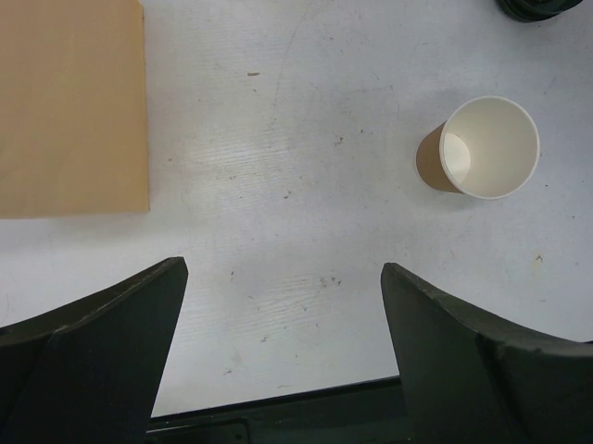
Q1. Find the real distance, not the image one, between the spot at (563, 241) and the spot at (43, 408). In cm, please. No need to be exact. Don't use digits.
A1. Forty-nine centimetres

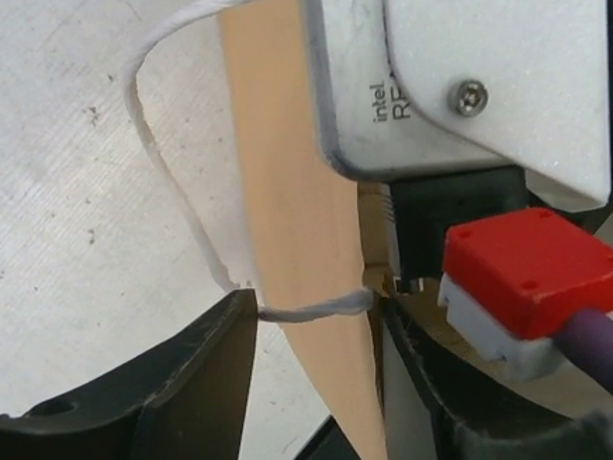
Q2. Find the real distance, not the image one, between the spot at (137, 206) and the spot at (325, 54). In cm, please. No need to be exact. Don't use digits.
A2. Thirty-two centimetres

